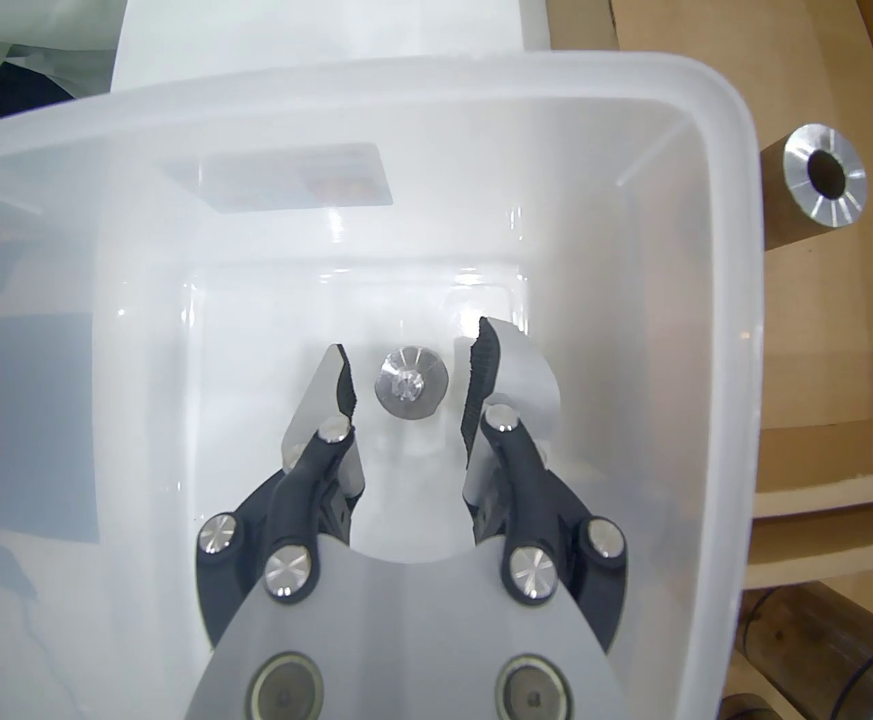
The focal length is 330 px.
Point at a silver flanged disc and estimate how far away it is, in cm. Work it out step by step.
Location: (413, 376)
Edges: (399, 417), (426, 347)
Size in pixels = sqrt((426 - 399)^2 + (417 - 347)^2) = 75 px
Real size: about 2.5 cm
Distance from the camera = focal length * real size / size in pixels = 330 * 2.5 / 75 = 11.0 cm
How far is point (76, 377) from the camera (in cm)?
15.6
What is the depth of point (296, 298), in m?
0.158
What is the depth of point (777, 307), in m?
0.142
